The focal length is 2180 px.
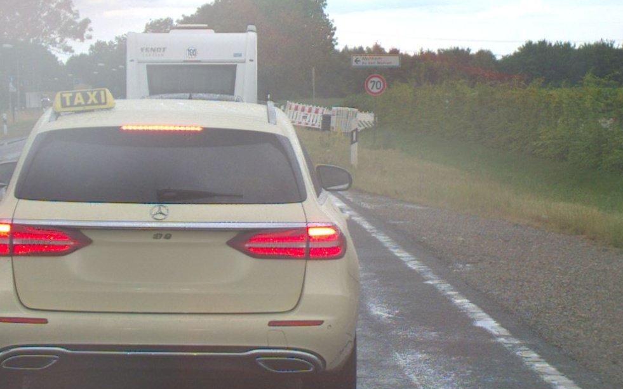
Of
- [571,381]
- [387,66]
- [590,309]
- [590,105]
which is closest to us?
[571,381]

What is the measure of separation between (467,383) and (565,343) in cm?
255

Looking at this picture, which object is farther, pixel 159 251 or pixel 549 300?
pixel 549 300

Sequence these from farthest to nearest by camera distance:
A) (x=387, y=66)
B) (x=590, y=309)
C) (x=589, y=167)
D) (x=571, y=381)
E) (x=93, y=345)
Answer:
(x=387, y=66) → (x=589, y=167) → (x=590, y=309) → (x=571, y=381) → (x=93, y=345)

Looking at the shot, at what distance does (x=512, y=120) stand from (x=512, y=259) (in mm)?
35783

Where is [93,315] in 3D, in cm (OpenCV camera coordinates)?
(-93, 51, 924)

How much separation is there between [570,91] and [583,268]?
1079 inches

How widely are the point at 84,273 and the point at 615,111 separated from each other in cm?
3332

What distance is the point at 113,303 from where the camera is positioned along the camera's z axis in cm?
925

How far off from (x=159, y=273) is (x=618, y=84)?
33.7 metres

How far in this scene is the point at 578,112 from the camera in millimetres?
46853

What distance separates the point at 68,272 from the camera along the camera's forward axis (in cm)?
922

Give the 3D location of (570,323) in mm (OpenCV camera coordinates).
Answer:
(1768, 874, 15027)

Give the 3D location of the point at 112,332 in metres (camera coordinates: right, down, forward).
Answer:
(-0.84, 0.58, 9.20)

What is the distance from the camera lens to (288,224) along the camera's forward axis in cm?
932

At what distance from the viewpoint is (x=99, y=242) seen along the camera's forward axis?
9243 mm

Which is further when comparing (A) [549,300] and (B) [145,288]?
(A) [549,300]

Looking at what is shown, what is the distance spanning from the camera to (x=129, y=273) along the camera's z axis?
929 cm

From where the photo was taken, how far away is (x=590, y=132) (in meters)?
44.5

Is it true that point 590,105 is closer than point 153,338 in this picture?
No

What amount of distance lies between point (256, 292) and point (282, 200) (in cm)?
40

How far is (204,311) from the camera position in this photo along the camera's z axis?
9232 mm

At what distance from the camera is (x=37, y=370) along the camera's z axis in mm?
9143
